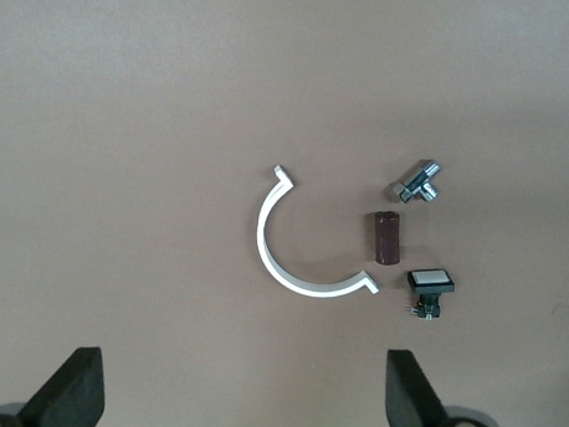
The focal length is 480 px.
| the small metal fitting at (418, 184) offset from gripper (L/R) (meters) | right by 0.179 |
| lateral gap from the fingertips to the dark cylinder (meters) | right by 0.145 |
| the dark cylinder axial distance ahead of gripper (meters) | 0.412 |
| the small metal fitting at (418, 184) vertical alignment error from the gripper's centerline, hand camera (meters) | up by 0.039 |
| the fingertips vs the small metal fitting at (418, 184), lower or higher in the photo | lower |
